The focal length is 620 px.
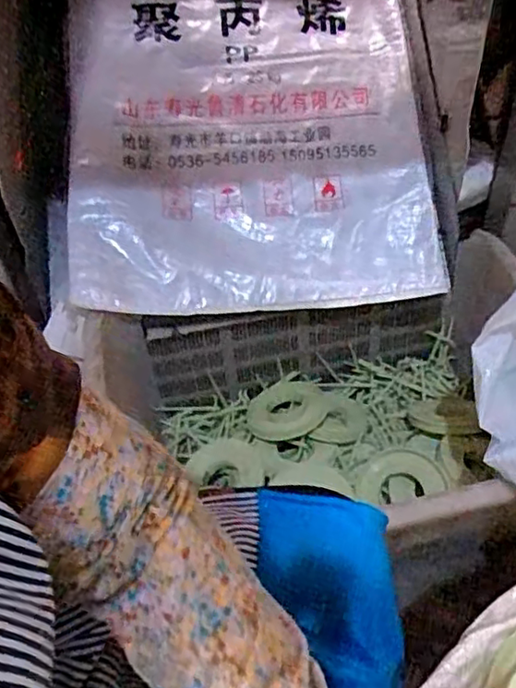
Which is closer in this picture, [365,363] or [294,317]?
[294,317]

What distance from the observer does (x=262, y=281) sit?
0.941 meters

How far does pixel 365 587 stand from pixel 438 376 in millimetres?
625

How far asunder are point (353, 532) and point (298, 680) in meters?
0.166

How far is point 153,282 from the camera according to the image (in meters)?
0.920

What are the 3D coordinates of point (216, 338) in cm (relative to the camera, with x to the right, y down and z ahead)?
(-6.4, -0.9, 97.0)

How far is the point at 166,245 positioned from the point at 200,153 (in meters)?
0.162

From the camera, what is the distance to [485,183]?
3.217 feet

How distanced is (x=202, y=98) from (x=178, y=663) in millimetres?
863

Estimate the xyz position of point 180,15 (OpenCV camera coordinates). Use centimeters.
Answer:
(-12.9, -54.8, 100.7)

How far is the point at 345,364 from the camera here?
106.3 cm

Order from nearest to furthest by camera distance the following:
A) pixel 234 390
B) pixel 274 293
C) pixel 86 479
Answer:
pixel 86 479 < pixel 274 293 < pixel 234 390

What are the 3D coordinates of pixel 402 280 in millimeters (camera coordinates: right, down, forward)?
(218, -96, 924)

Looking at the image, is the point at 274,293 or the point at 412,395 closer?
the point at 274,293

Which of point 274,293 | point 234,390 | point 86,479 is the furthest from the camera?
point 234,390

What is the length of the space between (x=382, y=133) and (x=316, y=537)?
683mm

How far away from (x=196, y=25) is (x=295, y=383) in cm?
62.2

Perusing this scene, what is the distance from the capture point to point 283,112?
38.48 inches

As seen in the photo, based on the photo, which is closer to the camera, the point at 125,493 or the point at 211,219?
the point at 125,493

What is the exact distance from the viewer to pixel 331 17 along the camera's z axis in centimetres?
100.2

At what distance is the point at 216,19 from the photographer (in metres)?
1.007

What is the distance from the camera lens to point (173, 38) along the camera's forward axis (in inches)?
39.51

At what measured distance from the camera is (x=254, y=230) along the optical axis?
959mm
